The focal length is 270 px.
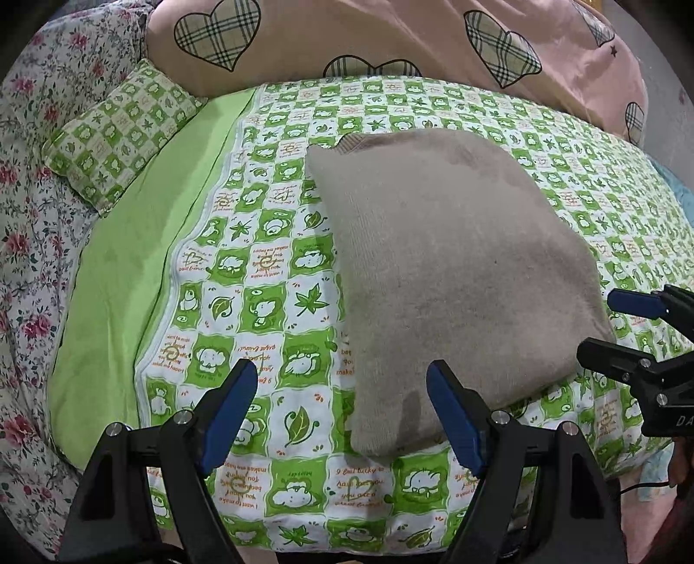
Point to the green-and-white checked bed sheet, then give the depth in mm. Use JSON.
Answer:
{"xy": [269, 260], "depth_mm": 245}

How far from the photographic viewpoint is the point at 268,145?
0.346 m

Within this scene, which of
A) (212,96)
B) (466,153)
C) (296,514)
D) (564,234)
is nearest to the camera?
(296,514)

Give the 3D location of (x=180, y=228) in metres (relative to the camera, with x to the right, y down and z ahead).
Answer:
(-0.199, -0.077, 0.281)

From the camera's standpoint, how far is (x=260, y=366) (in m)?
0.189

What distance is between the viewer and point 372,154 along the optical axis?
282 mm

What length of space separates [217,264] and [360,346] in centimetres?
16.5

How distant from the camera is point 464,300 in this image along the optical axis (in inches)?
6.61

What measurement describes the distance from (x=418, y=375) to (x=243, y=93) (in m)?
0.619

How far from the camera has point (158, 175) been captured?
1.154ft

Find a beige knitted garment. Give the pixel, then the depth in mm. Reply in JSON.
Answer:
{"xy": [446, 269], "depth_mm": 175}

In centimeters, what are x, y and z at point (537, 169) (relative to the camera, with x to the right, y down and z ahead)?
(31.4, -19.5, 31.0)

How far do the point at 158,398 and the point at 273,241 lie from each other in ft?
0.601

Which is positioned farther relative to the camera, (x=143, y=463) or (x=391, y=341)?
(x=391, y=341)

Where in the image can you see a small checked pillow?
(116, 139)

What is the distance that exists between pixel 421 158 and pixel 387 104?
22.3cm

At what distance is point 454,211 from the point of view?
0.195 m

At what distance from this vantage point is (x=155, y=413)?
0.535 feet

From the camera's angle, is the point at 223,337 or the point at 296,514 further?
the point at 223,337

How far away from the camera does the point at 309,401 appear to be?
17.2 cm
